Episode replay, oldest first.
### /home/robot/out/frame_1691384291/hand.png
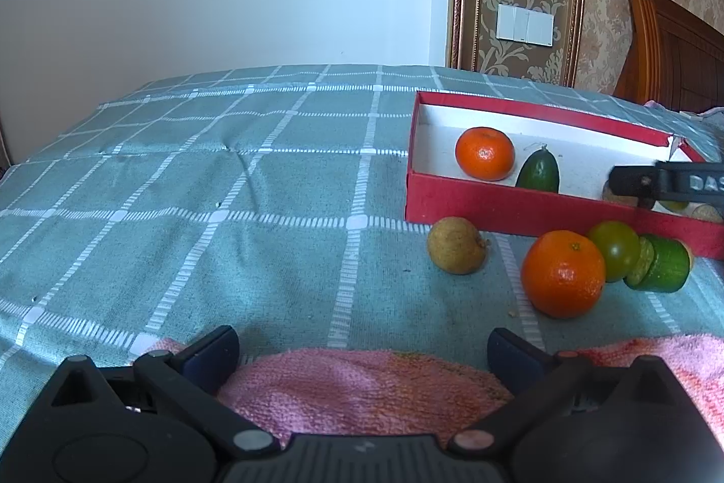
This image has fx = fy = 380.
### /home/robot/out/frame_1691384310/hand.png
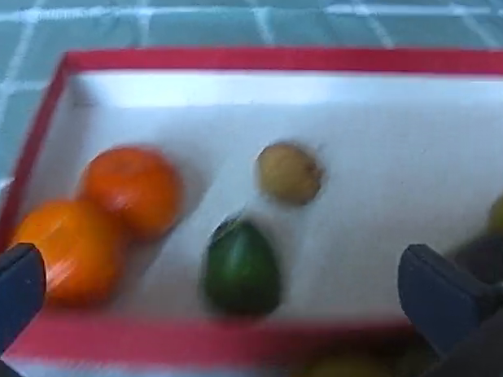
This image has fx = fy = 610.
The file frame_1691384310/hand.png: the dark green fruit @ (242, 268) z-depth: 0.21 m.
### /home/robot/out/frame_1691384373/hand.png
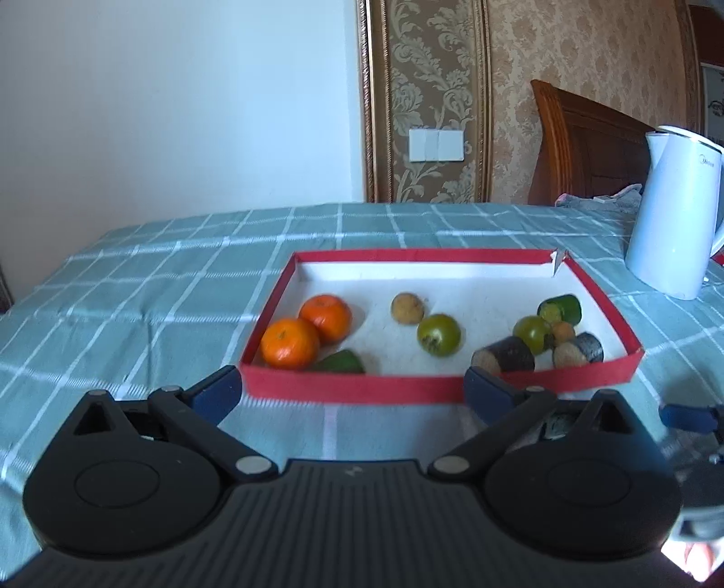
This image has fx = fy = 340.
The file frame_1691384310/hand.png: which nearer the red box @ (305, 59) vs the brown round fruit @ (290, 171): The brown round fruit.
